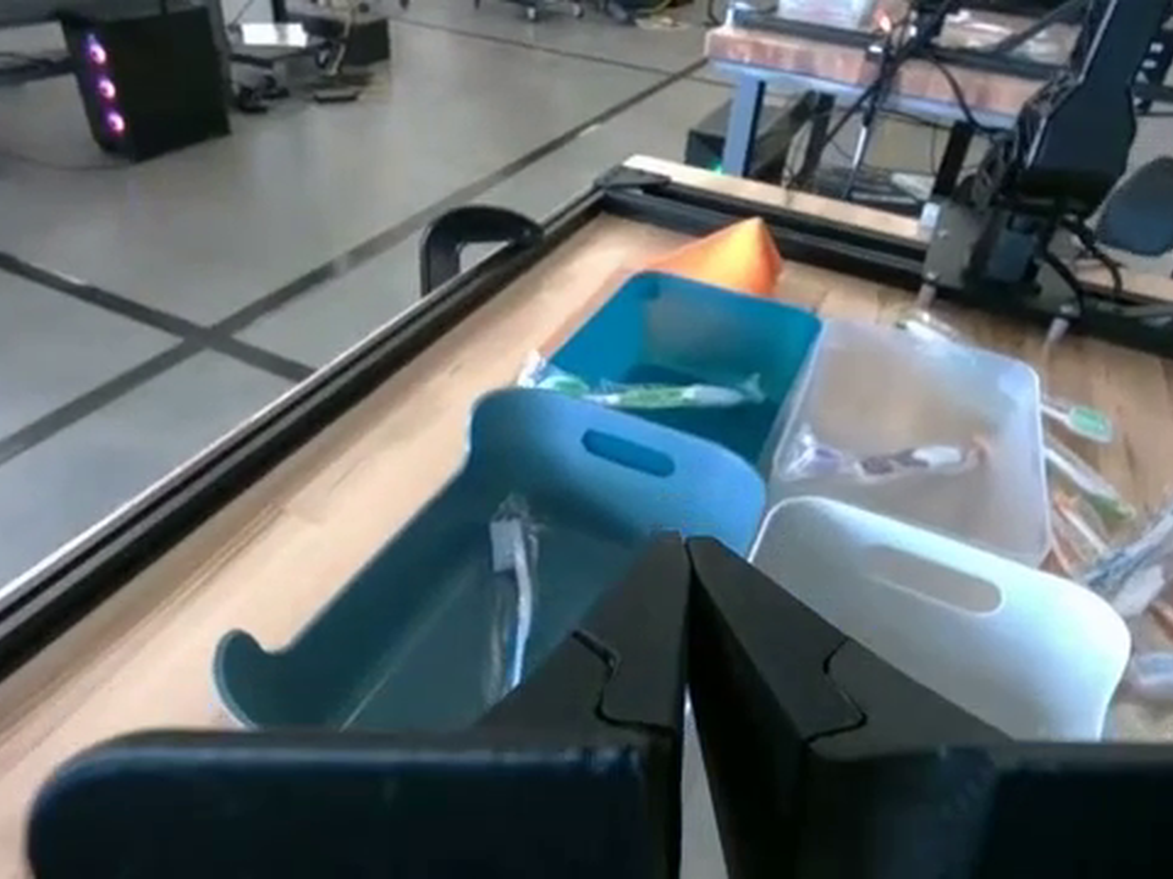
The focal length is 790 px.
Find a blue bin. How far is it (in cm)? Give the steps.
Pixel: (389, 667)
Edges: (233, 713), (681, 433)
Apparent size = √((681 - 233)² + (713 - 433)²) = 528 px
Actual size ≈ 21.1 cm
Distance from the camera = focal length · actual size / apparent size = 790 · 21.1 / 528 = 31.6 cm
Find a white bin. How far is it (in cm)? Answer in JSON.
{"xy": [990, 631], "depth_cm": 32.6}
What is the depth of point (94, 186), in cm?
279.1
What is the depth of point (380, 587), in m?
0.33
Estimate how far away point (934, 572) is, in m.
0.33
